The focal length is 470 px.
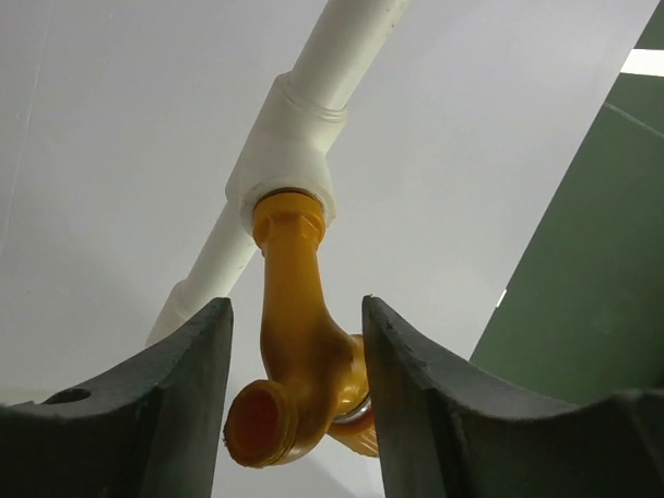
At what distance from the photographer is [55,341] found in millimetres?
534

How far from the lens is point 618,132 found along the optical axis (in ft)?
3.85

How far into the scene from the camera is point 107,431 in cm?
5.3

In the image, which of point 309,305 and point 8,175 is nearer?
point 309,305

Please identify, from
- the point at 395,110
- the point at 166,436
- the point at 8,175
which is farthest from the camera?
the point at 395,110

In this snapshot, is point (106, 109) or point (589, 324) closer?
point (106, 109)

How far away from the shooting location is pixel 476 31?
59.3 cm

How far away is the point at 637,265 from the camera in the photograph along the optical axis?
4.617ft

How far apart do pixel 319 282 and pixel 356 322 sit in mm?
548

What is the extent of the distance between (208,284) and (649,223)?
4.728 ft

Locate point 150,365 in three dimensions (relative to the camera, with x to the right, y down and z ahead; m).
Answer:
(-0.035, 0.022, 0.088)

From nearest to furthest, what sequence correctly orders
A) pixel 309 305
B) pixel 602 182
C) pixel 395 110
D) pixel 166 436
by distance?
pixel 166 436
pixel 309 305
pixel 395 110
pixel 602 182

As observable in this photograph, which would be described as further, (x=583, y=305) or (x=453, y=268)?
(x=583, y=305)

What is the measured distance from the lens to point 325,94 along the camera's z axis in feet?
0.59

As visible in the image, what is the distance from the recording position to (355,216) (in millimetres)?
631

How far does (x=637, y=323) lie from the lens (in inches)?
59.98

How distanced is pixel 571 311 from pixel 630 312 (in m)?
0.23

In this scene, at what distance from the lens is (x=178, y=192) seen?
0.53 metres

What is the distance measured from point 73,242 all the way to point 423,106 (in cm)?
44.9

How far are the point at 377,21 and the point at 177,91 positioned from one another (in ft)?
1.24

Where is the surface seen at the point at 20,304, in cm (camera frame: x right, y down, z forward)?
(-35.0, 6.2, 50.4)

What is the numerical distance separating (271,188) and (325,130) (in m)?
0.03

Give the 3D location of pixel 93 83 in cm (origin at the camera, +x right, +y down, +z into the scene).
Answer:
(-23.7, -16.4, 45.2)
